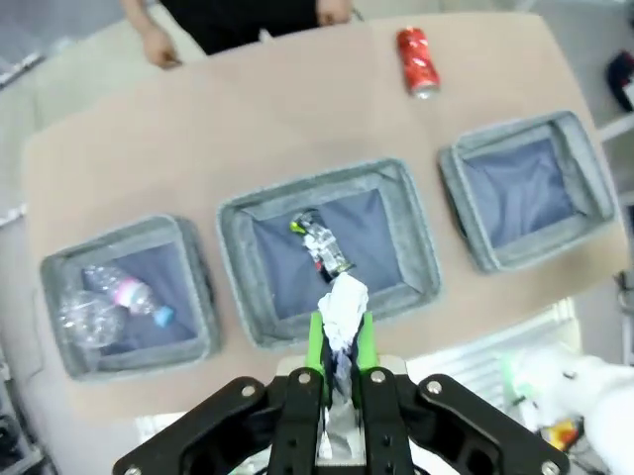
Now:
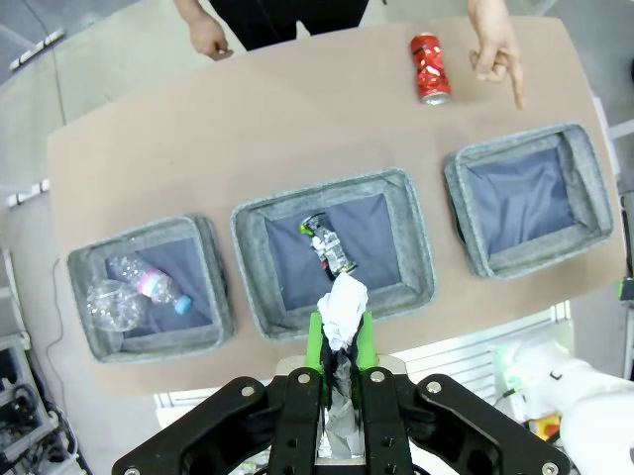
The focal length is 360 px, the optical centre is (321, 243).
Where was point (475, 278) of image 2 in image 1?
[480, 274]
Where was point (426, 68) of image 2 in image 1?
[414, 61]
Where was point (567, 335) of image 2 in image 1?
[572, 335]
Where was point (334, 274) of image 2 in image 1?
[331, 275]
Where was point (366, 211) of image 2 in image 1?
[360, 207]
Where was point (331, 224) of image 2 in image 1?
[324, 222]
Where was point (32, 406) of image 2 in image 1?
[13, 438]
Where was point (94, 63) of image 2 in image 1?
[75, 85]
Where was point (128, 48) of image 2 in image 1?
[108, 70]
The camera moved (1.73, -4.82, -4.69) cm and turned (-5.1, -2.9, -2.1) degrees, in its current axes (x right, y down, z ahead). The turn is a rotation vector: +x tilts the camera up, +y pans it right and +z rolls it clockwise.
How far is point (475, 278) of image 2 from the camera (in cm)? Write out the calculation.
Match in image 1: (480, 274)
Lens distortion: too large to triangulate
Depth by eye ≈ 59.8 cm
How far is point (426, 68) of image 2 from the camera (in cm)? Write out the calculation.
Match in image 1: (414, 61)
Lens distortion: too large to triangulate
Depth by eye ≈ 54.8 cm
